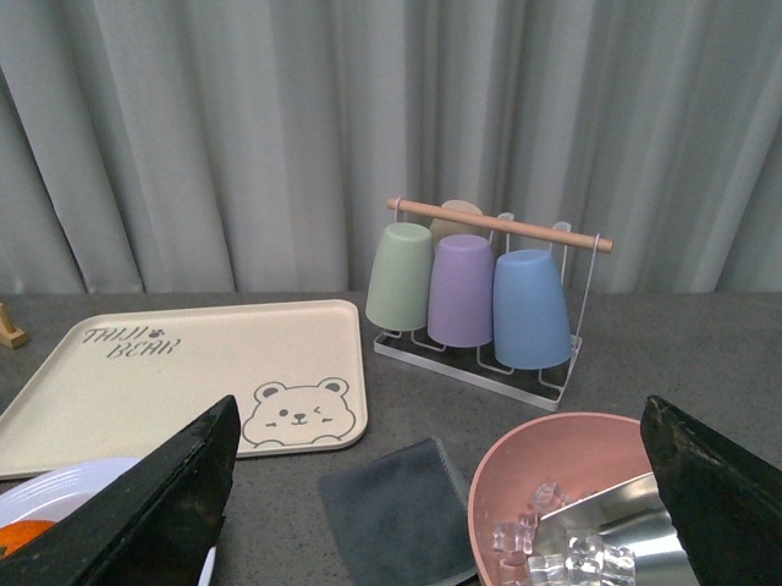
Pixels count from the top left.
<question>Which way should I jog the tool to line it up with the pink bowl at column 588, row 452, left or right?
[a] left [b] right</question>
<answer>[b]</answer>
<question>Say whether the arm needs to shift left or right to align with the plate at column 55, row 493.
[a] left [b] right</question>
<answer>[a]</answer>
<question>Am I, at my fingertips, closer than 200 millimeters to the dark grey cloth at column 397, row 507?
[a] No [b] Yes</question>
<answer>[a]</answer>
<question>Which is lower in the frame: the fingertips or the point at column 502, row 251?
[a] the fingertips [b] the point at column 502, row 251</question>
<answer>[a]</answer>
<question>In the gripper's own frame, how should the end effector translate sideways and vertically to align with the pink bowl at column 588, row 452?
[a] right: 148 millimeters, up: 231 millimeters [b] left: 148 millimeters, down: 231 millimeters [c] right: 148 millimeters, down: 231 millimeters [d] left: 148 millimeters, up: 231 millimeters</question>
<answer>[c]</answer>
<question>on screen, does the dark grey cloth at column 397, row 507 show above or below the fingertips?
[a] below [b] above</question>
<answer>[a]</answer>
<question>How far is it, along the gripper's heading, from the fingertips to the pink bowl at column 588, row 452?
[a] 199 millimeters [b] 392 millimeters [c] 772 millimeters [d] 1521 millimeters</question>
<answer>[a]</answer>
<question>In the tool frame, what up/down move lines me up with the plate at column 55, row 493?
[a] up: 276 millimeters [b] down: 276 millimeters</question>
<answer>[b]</answer>
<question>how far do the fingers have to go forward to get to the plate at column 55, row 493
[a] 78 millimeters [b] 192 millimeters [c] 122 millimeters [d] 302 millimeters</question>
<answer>[b]</answer>
